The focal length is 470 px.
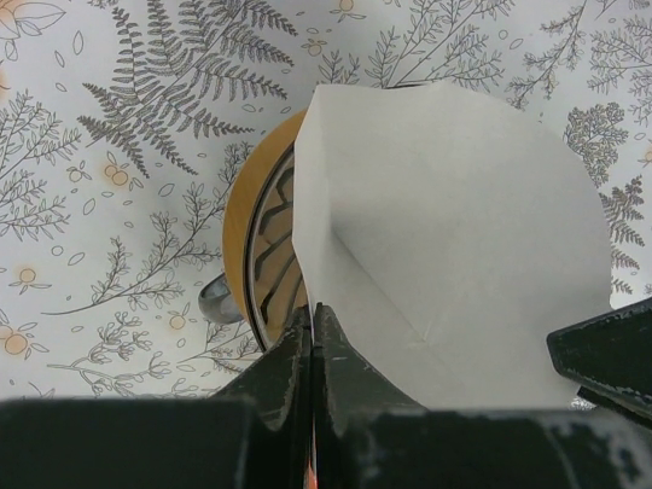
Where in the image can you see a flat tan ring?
(242, 226)

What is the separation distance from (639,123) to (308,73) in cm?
24.6

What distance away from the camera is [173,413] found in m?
0.034

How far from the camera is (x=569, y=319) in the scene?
0.504 feet

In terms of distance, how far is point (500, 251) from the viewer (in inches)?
6.03

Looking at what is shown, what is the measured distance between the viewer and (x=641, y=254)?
36.2cm

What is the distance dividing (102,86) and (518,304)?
0.246 m

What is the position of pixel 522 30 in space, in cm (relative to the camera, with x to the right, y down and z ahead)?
(13.0, -14.2, 31.7)

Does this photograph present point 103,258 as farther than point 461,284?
Yes

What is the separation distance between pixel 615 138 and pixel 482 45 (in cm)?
12.3

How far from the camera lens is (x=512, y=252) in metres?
0.153

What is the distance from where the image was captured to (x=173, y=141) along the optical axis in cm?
27.9

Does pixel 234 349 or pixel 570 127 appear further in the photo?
pixel 570 127

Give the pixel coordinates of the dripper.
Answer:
[273,250]

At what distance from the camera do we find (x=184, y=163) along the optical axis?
282 mm

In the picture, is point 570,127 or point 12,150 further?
point 570,127

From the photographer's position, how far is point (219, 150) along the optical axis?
0.285 metres

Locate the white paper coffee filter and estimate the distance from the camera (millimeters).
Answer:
[457, 232], 156 millimeters

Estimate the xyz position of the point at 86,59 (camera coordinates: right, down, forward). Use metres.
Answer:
(-0.134, -0.103, 0.263)
